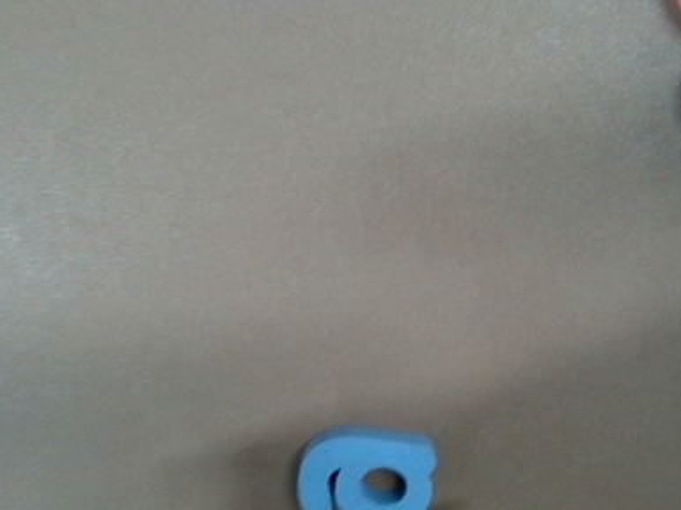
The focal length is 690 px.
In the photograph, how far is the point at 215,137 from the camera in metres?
0.166

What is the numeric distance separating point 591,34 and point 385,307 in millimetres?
80

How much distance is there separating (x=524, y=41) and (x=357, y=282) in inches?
2.69

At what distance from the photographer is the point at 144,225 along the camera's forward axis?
0.169m

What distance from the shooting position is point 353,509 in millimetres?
168

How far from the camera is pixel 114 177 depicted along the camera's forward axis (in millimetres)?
168

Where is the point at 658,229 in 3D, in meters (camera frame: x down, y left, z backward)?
(-0.006, -0.077, -0.164)

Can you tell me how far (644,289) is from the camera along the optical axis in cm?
16.6

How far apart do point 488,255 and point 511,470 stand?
56 millimetres

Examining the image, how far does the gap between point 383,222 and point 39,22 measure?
9.3cm

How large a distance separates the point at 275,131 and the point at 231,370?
0.196 feet

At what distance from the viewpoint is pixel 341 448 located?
6.54 inches

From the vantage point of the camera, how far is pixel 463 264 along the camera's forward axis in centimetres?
16.7

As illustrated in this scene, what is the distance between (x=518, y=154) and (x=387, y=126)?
0.104 feet

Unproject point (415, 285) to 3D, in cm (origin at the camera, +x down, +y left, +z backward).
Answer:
(0.8, -1.8, -16.8)

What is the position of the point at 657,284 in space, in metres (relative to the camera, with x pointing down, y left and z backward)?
(0.007, -0.077, -0.165)

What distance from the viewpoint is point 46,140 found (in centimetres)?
16.8

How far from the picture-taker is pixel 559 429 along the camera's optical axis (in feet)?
0.557
